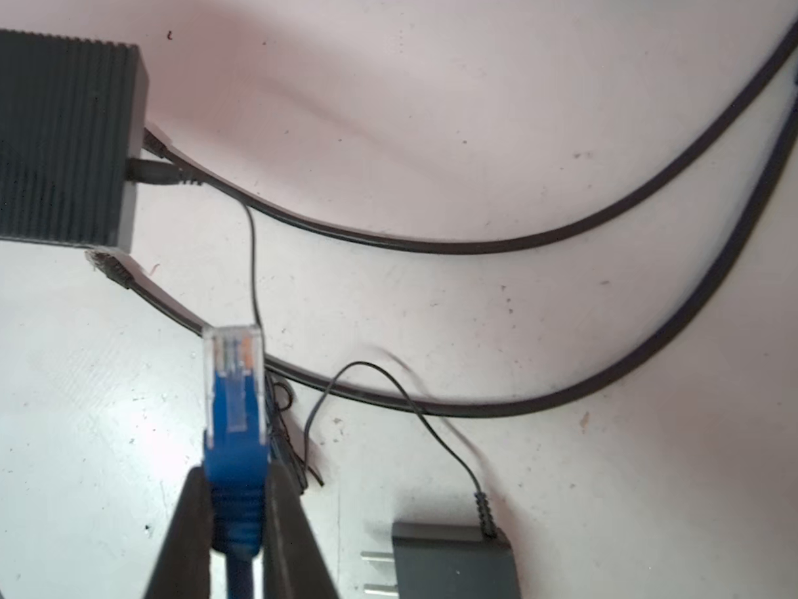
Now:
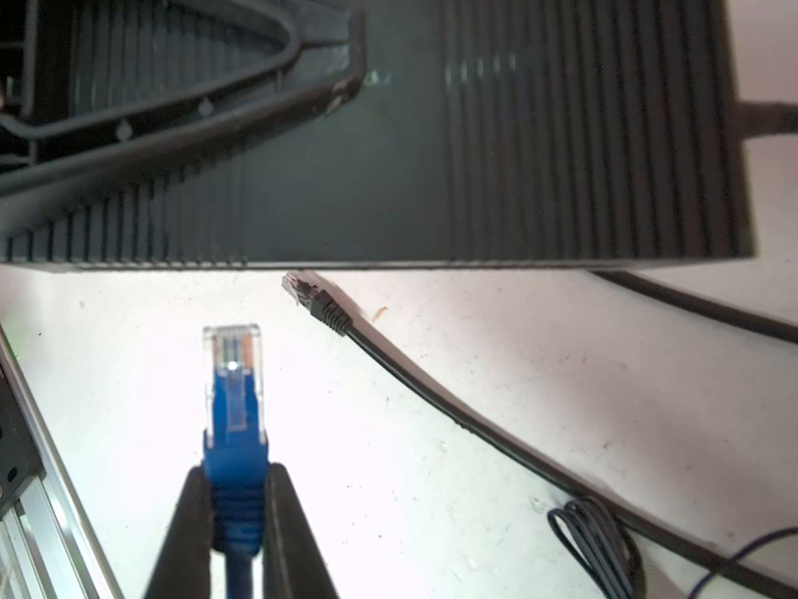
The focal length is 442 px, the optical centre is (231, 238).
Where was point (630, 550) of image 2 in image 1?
[288, 392]
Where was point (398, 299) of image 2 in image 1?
[166, 257]
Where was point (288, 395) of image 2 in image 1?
[92, 343]
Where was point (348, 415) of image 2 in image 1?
[133, 348]
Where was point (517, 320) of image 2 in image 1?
[236, 259]
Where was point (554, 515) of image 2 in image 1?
hidden
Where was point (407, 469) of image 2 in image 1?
[171, 377]
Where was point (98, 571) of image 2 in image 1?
out of view
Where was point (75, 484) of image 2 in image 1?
out of view
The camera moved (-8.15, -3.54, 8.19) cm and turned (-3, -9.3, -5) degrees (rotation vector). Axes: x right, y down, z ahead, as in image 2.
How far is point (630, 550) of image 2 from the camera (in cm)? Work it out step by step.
In image 1: (288, 392)
Lens distortion: small, but non-square pixels can throw off triangulation
Depth ≈ 16.1 cm
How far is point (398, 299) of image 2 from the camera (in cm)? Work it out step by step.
In image 1: (166, 257)
Lens distortion: small
Without the rotation = (166, 257) rotated by (3, 9.3, 5) degrees = (238, 231)
Parallax in x = 238 - 398 = -160 px
Pixels from centre = 238 - 231 = 7 px
Depth = (focal length × move right - pixels from centre × move ahead) / parallax = (442 × (-8.15) - 7 × 8.19) / (-160) = (-3602.3 - 57.33) / (-160) = -3659.63 / (-160) = 22.9 cm
